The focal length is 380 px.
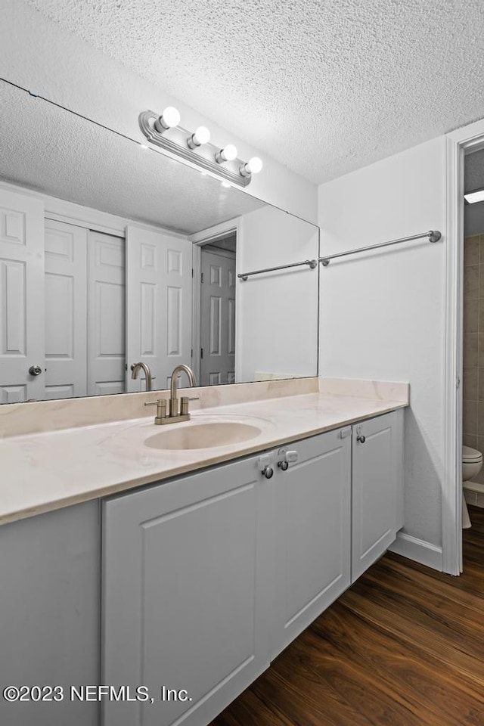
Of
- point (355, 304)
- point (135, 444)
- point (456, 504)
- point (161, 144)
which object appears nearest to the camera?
point (135, 444)

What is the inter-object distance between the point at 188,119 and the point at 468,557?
2.55 metres

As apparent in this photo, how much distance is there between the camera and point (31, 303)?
4.16 feet

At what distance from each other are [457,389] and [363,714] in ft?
4.50

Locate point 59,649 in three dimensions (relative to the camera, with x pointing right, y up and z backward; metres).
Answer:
(-0.35, -0.55, -0.73)

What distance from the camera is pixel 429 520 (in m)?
1.95

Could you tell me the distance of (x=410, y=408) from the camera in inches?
79.4

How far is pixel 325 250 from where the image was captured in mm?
2402

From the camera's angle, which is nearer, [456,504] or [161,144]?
[161,144]

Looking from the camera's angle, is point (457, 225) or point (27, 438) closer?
point (27, 438)

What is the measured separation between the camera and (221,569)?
3.31ft

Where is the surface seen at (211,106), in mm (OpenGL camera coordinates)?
(-135, 1129, -1679)

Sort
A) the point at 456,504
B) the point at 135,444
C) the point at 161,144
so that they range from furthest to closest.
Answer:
the point at 456,504 > the point at 161,144 > the point at 135,444

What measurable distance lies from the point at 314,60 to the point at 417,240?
0.97m

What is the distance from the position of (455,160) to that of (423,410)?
48.2 inches

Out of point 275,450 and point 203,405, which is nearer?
point 275,450

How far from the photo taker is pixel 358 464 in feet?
5.30

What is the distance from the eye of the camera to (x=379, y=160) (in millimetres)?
2137

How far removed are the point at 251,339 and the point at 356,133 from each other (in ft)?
3.80

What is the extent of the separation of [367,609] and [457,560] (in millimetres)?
575

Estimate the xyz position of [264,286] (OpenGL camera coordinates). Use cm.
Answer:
(13, 44, -217)

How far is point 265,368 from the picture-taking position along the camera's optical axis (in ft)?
7.12

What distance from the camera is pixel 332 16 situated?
48.8 inches
